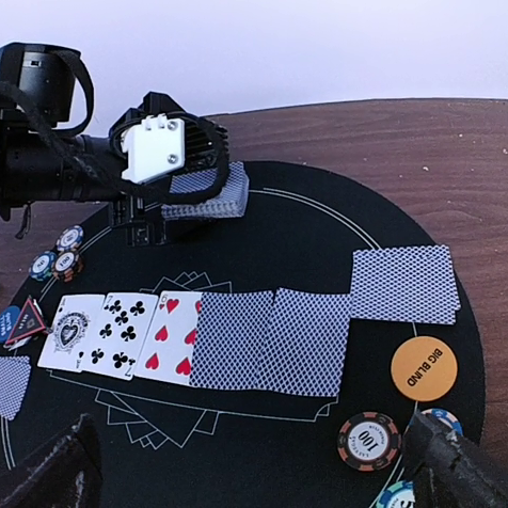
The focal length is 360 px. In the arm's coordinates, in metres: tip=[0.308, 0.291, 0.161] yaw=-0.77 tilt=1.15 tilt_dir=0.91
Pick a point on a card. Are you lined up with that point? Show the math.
Card: pixel (164, 361)
Going straight down, the gripper lands at: (313, 480)
Offset right in the image ≈ -0.112 m
Offset up in the image ≈ 0.098 m
Image right, in the arm's axes = (cos(yaw), sin(yaw)) = (cos(-0.77), sin(-0.77)) = (0.718, -0.696)
Image up, in the arm's axes = (-sin(yaw), cos(yaw)) = (0.696, 0.718)
Move = offset right × image right + offset up × image up = -0.112 × (0.718, -0.696) + 0.098 × (0.696, 0.718) = (-0.012, 0.148) m
Goal = tip + move = (0.308, 0.291) + (-0.012, 0.148) = (0.296, 0.439) m
Length of the move = √((-0.012)² + 0.148²) = 0.148 m
Lined up (within 0.02 m)? 0.148 ≥ 0.02, so no
